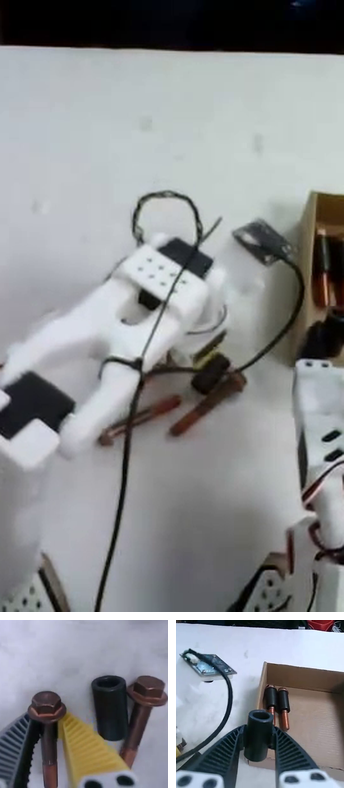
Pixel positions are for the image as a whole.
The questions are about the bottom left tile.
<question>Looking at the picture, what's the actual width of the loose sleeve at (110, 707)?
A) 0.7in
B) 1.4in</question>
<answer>A</answer>
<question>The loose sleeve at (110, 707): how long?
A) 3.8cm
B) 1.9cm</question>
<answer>A</answer>
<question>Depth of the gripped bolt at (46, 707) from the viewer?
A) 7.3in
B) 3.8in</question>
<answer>B</answer>
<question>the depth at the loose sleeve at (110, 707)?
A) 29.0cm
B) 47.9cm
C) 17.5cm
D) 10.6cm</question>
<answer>D</answer>
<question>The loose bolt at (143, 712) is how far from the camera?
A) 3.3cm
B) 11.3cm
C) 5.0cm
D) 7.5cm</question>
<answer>B</answer>
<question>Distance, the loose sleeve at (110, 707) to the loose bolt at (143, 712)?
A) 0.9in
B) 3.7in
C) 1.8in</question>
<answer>A</answer>
